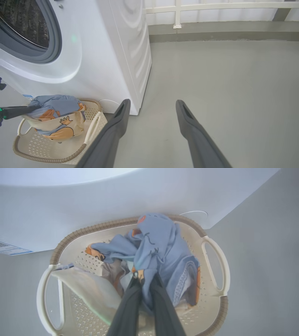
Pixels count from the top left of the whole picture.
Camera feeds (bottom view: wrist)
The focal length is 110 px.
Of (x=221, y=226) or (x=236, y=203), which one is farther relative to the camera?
(x=221, y=226)

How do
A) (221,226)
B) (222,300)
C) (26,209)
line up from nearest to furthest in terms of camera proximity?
(26,209) → (222,300) → (221,226)

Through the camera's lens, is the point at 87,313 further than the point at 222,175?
Yes

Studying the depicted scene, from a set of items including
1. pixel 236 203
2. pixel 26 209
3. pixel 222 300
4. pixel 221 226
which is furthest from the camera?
pixel 221 226

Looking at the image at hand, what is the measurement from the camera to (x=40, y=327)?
27.9 centimetres

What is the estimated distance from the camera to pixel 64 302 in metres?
0.196

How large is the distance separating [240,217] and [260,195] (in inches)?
5.76

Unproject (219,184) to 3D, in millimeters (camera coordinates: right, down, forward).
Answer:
(111, -104, 176)

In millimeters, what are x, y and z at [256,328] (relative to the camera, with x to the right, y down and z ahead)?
(280, 207, 281)

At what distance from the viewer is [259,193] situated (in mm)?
403

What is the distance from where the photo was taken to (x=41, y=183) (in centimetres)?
12.4

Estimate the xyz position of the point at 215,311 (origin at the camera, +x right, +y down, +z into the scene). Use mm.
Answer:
(113, 105, 191)

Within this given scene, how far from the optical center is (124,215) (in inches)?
8.01

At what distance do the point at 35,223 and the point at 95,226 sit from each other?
0.286 ft

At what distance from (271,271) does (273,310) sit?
0.108 metres

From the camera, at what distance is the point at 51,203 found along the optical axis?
0.461 feet

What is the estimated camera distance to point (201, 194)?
19.3cm

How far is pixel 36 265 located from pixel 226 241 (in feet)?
1.886

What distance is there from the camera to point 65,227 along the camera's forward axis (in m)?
0.196

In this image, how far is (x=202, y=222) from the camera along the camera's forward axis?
1.030 ft

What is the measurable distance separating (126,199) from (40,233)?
0.168 metres

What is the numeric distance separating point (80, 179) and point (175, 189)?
128 mm

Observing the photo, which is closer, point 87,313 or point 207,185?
point 207,185
